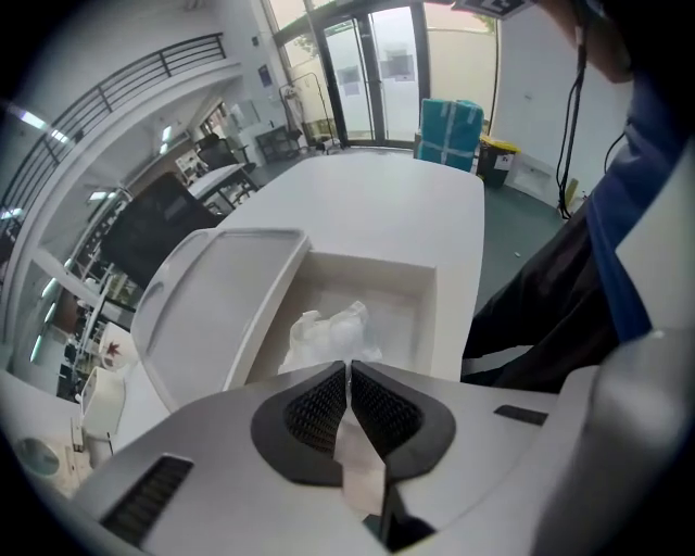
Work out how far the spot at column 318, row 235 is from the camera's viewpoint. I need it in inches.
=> 10.5 inches.
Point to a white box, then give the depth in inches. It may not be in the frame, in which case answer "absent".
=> column 375, row 273, 6.8 inches
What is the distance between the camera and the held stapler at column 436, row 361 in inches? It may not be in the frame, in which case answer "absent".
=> absent
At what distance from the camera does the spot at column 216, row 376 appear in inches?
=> 3.4 inches.
